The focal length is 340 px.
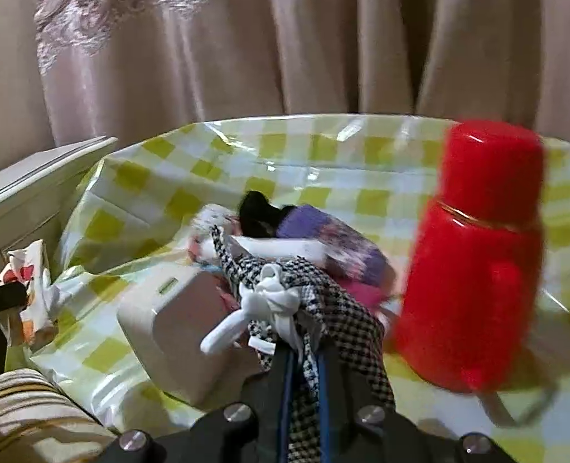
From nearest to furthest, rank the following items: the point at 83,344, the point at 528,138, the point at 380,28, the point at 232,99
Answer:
the point at 528,138, the point at 83,344, the point at 380,28, the point at 232,99

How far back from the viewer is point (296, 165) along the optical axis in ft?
2.275

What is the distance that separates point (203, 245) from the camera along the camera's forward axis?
382 mm

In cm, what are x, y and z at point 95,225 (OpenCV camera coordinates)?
(-31.5, -1.6, 50.9)

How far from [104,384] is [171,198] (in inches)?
14.44

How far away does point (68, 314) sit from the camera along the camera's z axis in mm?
417

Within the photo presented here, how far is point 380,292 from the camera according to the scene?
352 mm

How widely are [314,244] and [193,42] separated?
59.0 centimetres

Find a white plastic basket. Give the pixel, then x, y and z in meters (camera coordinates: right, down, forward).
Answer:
[174,333], at (-0.091, 0.081, 0.260)

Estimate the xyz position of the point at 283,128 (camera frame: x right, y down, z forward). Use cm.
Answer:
(-0.6, -22.1, 70.8)

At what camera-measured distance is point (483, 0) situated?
1.342 feet

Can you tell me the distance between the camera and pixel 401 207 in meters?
0.585

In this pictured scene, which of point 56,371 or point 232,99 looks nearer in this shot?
point 56,371

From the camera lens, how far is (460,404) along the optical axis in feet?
0.834

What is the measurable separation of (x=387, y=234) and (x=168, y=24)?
71.6 cm

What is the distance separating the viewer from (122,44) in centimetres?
70.1

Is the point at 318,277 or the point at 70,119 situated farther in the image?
the point at 70,119

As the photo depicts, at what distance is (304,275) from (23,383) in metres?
0.381

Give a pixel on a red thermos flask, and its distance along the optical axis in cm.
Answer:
[476, 266], 21.9 cm

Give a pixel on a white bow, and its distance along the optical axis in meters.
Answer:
(271, 299), 0.115 meters
